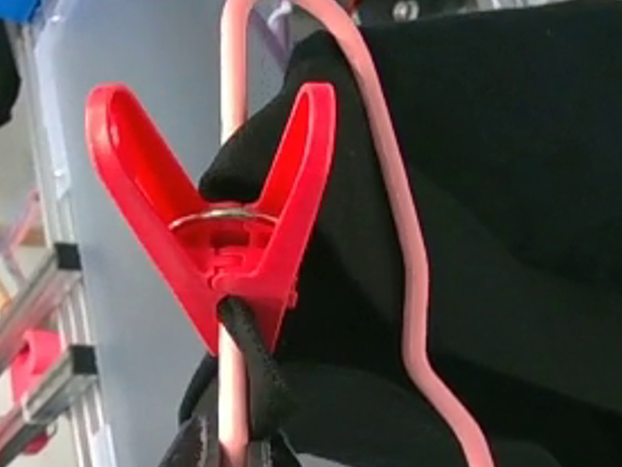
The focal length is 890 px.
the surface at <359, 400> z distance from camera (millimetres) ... 162
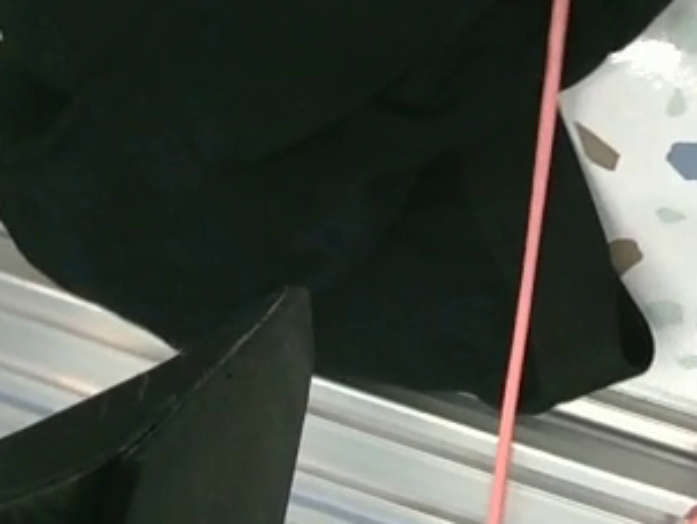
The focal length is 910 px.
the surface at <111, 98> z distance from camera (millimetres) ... 263
